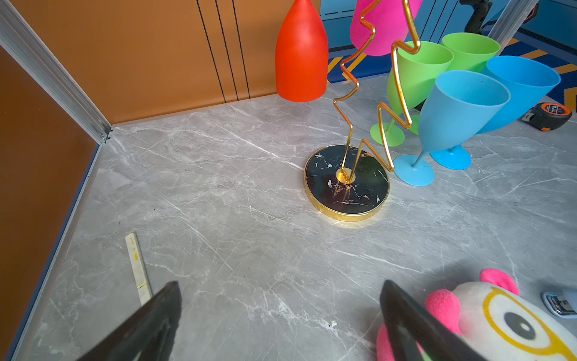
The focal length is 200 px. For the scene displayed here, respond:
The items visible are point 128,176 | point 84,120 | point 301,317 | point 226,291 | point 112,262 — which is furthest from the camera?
point 84,120

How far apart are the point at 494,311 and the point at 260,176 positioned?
358mm

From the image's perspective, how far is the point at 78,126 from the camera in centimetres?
50.2

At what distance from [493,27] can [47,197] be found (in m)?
1.22

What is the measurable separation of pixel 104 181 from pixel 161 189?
0.13 m

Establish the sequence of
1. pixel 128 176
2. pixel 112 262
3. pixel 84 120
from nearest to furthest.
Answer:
pixel 112 262, pixel 128 176, pixel 84 120

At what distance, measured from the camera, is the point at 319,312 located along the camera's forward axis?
0.900ft

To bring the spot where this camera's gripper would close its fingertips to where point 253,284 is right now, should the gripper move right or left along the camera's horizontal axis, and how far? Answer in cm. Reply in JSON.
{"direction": "left", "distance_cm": 4.1}

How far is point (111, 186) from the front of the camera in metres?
0.41

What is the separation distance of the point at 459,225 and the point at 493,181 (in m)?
0.13

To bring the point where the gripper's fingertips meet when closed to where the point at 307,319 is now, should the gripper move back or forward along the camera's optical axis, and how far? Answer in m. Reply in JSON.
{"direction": "forward", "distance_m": 0.177}

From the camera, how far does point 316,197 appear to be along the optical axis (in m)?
0.35

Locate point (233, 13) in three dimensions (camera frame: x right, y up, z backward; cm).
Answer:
(-10.8, 34.0, -45.1)

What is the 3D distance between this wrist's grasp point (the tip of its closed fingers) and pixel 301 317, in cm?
22.0

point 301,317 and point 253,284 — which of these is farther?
point 253,284

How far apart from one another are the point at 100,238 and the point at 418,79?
23.30 inches

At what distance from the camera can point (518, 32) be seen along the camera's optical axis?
601mm

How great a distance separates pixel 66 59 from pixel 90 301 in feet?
1.56

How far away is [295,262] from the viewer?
1.028 feet

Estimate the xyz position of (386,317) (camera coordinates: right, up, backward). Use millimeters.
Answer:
(48, -59, -91)

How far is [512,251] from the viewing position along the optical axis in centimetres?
30.6

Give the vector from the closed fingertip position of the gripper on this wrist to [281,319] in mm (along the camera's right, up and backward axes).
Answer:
(1, -129, -178)

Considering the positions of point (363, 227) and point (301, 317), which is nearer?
point (301, 317)

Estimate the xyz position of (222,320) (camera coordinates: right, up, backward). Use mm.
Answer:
(-80, -182, -275)

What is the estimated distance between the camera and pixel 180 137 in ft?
1.61

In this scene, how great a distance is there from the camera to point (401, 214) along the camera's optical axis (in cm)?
35.0

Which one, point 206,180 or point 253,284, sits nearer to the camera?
point 253,284
